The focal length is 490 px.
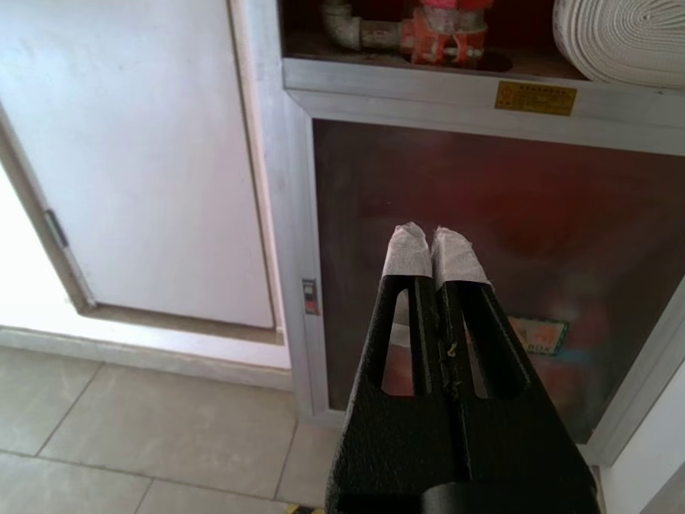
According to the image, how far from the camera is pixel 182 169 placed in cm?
104.7

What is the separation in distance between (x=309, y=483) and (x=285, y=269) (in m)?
0.616

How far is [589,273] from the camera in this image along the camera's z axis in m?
0.725

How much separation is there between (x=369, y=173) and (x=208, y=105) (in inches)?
15.77

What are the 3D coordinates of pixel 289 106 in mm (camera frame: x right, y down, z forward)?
(-67, -197, 667)

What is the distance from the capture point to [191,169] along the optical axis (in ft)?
3.426

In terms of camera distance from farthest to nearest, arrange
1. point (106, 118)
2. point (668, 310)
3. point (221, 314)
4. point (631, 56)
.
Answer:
point (221, 314)
point (106, 118)
point (668, 310)
point (631, 56)

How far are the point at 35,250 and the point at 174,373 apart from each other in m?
0.472

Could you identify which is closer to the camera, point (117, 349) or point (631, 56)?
point (631, 56)

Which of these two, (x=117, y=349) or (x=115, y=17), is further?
(x=117, y=349)

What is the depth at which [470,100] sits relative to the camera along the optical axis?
606 mm

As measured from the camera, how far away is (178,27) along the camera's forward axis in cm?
86.2

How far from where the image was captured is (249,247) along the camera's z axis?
1145 millimetres

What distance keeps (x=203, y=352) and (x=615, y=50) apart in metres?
1.189

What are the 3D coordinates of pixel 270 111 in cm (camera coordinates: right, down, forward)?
(-9.4, -19.3, 68.0)

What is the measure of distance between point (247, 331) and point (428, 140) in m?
0.830

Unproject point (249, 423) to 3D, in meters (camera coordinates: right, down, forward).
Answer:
(-0.240, 0.436, 1.325)

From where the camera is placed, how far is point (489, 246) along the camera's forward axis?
737mm

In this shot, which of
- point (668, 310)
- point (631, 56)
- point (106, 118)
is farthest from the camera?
point (106, 118)

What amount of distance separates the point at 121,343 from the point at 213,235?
523 mm

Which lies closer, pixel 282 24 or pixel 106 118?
pixel 282 24

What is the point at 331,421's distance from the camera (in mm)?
1128

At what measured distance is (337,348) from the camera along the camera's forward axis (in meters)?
0.968
